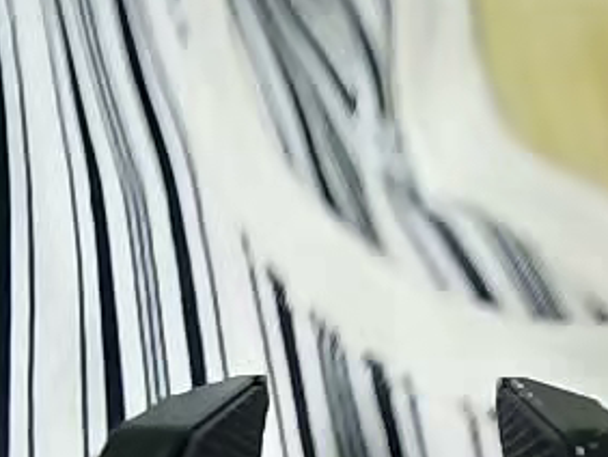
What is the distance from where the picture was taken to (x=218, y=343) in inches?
5.74

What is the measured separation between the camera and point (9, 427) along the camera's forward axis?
0.468 feet

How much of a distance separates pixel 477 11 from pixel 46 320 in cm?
13.1

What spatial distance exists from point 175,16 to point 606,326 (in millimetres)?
141

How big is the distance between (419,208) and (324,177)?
24mm

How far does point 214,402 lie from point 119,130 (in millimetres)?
115

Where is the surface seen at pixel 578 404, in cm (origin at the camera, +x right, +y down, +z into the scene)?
(3.6, 2.3, 8.0)

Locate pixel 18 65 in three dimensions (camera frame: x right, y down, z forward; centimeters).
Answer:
(-7.4, -4.1, 20.0)

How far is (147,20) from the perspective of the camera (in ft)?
0.66

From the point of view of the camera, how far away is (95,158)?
0.587 ft

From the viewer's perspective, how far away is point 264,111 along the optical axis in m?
0.18

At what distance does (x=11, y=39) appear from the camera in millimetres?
205

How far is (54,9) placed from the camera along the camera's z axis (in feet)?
0.68

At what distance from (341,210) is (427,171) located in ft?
0.07

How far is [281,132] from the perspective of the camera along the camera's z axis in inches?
6.80

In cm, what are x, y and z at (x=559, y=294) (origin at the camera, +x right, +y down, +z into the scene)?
(5.6, 1.4, 13.7)

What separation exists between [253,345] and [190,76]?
0.258ft

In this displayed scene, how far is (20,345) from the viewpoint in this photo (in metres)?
0.15
